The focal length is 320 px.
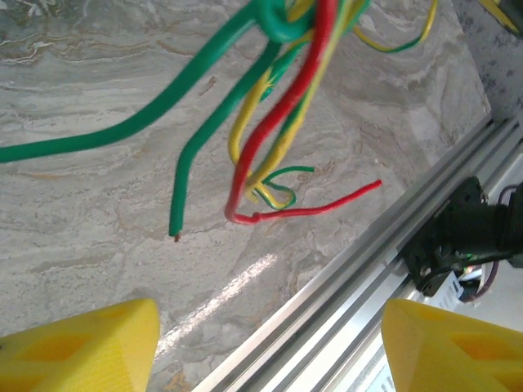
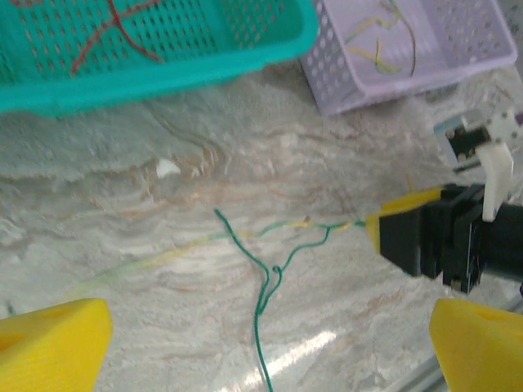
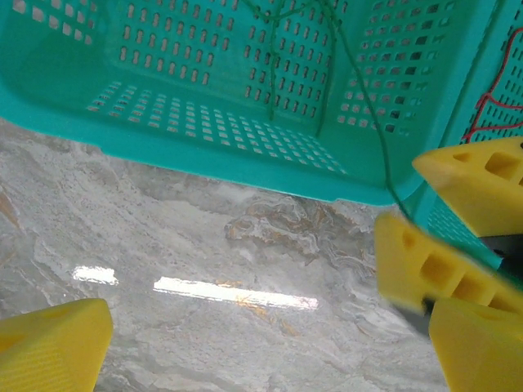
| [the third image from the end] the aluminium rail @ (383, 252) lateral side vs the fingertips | Right. |
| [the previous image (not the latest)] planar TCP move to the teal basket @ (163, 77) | Left by 69 millimeters / up by 52 millimeters. |
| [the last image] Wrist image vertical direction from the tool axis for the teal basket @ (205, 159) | Up. |
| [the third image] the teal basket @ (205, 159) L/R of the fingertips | Left. |
